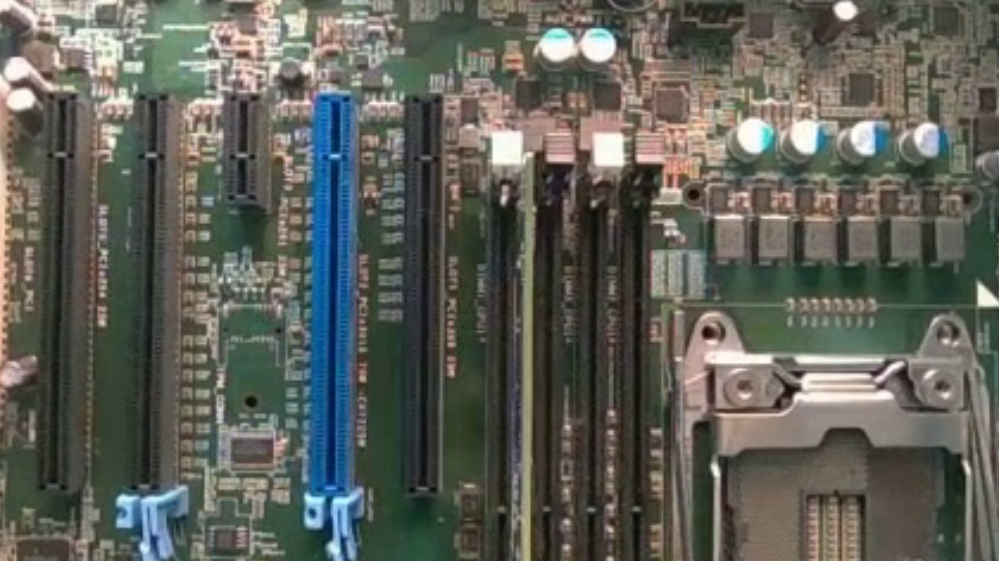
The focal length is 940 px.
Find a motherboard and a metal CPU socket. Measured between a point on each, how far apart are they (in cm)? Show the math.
Motherboard: at (236, 405), depth: about 21.6 cm
Metal CPU socket: at (828, 521), depth: about 21.6 cm
Difference in the image plane: about 13.9 cm
Depth difference = 21.6 - 21.6 = 0.0 cm
Distance = sqrt(difference in the image plane^2 + depth difference^2) = sqrt(13.9^2 + 0.0^2) = 13.9 cm
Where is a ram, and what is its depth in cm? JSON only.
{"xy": [526, 405], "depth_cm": 21.2}
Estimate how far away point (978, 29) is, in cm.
22.3
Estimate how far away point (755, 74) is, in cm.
22.2
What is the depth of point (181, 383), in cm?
21.6
